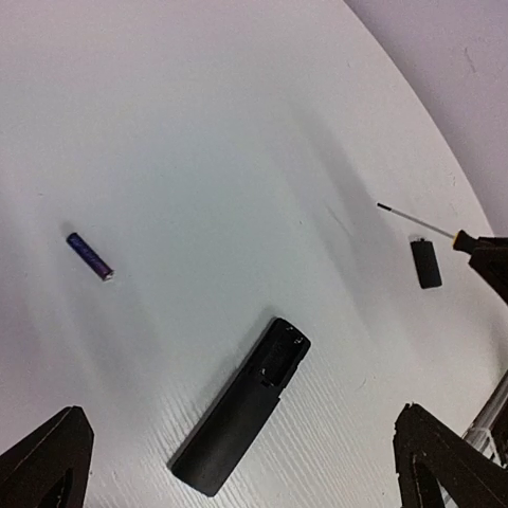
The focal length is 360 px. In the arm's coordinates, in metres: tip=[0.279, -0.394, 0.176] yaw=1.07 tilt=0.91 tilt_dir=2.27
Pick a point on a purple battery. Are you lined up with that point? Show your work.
Purple battery: pixel (105, 272)
Going straight down, the gripper lands at: (144, 401)
Gap right in the picture ≈ -0.036 m
Gap up in the picture ≈ 0.091 m
Picture right, in the arm's axes = (cos(yaw), sin(yaw)) = (cos(1.07), sin(1.07)) = (0.480, 0.877)
Picture up, in the arm's axes = (-sin(yaw), cos(yaw)) = (-0.877, 0.480)
Move = gap right · picture right + gap up · picture up = -0.036 · (0.480, 0.877) + 0.091 · (-0.877, 0.480) = (-0.097, 0.012) m
New position = tip + move = (0.279, -0.394) + (-0.097, 0.012) = (0.182, -0.382) m
Distance to move = √((-0.097)² + 0.012²) = 0.098 m
Lined up (within 0.02 m)? 0.098 ≥ 0.02, so no
